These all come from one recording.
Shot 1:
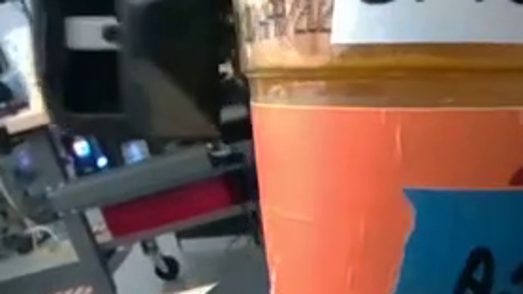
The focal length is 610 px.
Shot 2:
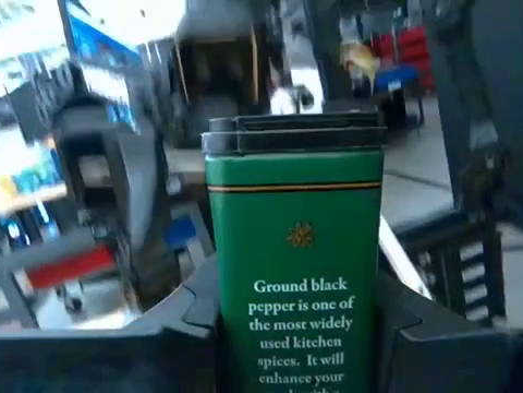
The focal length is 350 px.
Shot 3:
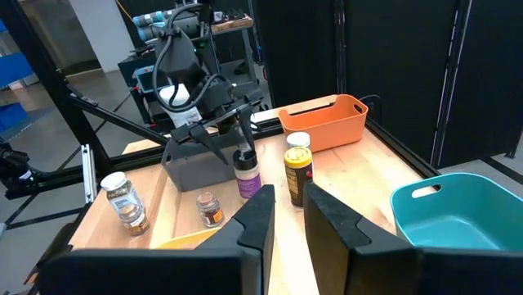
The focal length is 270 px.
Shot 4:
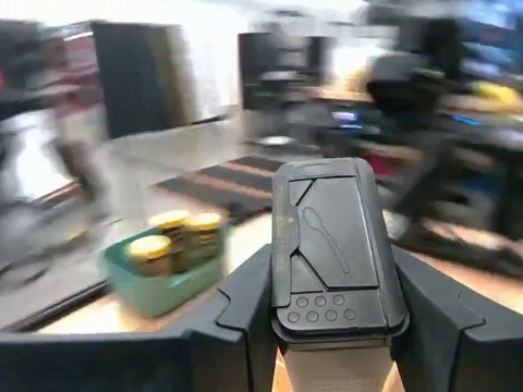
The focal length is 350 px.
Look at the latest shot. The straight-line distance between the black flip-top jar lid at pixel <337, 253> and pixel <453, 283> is 26 millimeters.
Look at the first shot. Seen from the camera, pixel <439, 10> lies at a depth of 52 millimeters.
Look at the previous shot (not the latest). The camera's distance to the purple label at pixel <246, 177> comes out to 484 millimeters.
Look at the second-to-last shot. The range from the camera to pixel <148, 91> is 2455 millimeters.
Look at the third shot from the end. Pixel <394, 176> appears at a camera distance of 3605 millimeters.
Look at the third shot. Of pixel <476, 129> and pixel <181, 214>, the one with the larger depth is pixel <476, 129>.
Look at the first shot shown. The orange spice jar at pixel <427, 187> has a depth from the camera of 55 millimeters.
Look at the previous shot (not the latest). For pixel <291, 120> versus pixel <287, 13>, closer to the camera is pixel <291, 120>.
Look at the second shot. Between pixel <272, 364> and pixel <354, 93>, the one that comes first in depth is pixel <272, 364>.
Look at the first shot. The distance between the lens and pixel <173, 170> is 2307 millimeters.
